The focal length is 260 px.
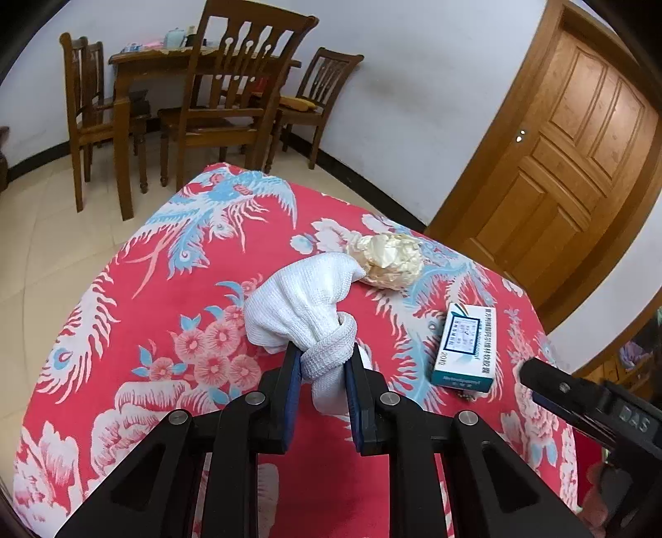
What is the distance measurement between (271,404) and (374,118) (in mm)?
1711

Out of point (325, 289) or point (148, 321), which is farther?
point (148, 321)

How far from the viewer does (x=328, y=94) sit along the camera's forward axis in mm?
1363

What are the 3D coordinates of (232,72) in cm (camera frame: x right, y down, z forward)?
(-31.5, -71.7, 60.2)

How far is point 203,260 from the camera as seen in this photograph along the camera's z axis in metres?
0.186

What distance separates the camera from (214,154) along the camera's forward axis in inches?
58.77

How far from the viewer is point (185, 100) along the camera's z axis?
0.590 meters

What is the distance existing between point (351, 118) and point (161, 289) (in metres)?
1.738

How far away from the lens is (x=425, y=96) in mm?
1083

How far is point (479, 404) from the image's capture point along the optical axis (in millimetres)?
179

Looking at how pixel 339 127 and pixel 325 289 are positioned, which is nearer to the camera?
pixel 325 289

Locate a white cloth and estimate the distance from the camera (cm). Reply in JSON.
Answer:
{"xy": [298, 301], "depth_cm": 10.8}

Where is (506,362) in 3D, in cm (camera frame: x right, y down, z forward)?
(20.7, 9.0, 22.9)

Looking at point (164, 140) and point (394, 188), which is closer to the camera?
point (164, 140)

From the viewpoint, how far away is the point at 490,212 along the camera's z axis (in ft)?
4.185

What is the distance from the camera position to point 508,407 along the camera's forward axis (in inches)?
7.32

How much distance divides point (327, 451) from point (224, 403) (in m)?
0.065

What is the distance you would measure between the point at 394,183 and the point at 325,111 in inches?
26.33
